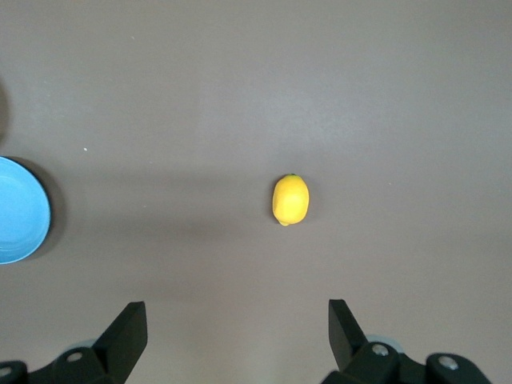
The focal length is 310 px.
[request] To reach the blue plate located at [24, 199], does the lemon need to go left or right, judging by the image?
[reply] Left.
[request] Robot gripper fingers open to 10cm: is the lemon narrow enough to fit between them? Answer yes or no.
[reply] Yes.
